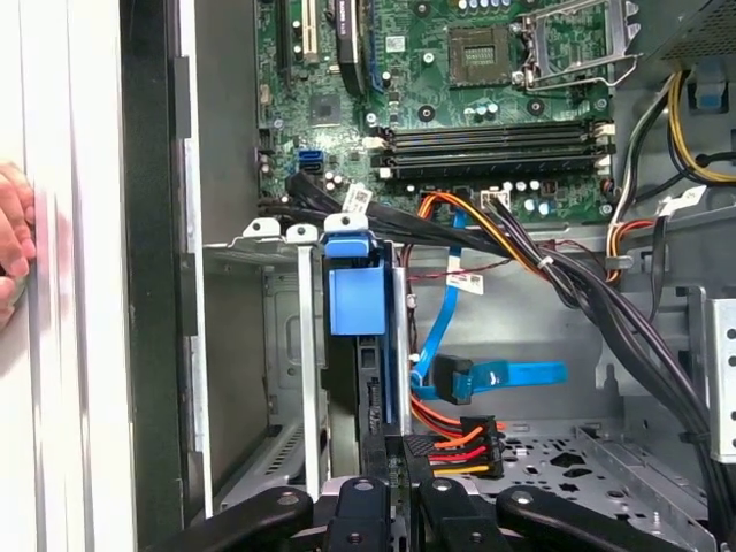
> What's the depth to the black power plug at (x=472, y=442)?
Approx. 18.0 centimeters
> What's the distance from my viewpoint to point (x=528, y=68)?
Approx. 30.8 centimeters
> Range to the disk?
Approx. 18.4 centimeters
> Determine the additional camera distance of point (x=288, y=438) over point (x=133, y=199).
Approx. 11.5 centimeters
